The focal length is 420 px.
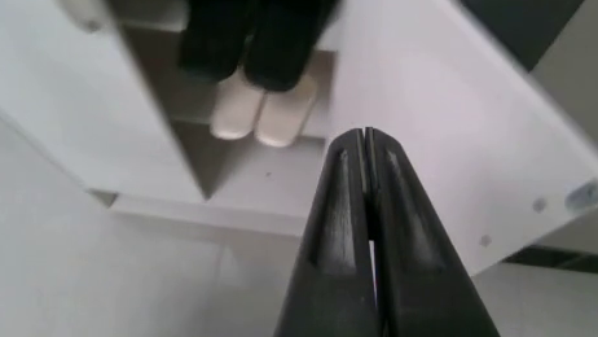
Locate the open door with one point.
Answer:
(466, 128)

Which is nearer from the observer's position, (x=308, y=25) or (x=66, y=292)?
(x=308, y=25)

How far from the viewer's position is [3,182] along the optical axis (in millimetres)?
1187

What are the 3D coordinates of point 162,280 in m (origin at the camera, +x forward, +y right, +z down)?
(1.059, -0.330, 0.273)

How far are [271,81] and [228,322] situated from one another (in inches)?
26.87

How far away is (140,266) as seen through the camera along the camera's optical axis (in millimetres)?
1075

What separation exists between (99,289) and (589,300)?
4.020 feet

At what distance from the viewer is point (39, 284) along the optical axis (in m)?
1.07

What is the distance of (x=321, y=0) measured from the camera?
1.749 ft

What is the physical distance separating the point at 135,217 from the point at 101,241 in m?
0.10

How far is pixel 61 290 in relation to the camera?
41.83 inches

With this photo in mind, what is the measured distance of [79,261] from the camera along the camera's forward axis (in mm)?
1088

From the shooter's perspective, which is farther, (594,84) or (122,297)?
(122,297)

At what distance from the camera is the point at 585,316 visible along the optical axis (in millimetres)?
1004

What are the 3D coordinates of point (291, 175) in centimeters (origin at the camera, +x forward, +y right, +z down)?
(100.6, -1.5, 1.7)

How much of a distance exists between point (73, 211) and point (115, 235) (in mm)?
142

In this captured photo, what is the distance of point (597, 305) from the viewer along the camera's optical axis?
1.01 metres
